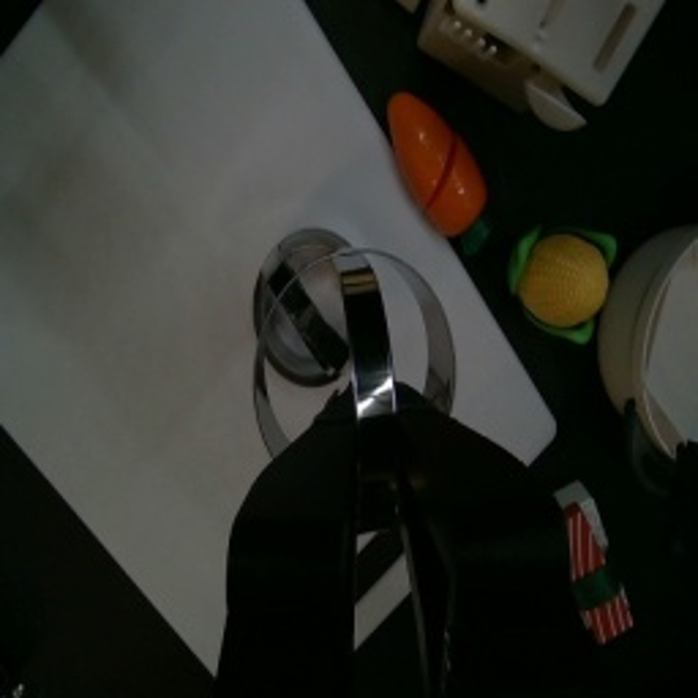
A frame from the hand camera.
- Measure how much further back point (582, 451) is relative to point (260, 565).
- 232mm
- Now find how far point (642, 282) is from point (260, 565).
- 270mm
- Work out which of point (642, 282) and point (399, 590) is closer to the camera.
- point (642, 282)
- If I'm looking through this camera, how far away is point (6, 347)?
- 276mm
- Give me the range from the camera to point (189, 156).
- 267mm
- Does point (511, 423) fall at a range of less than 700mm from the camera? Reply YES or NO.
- YES
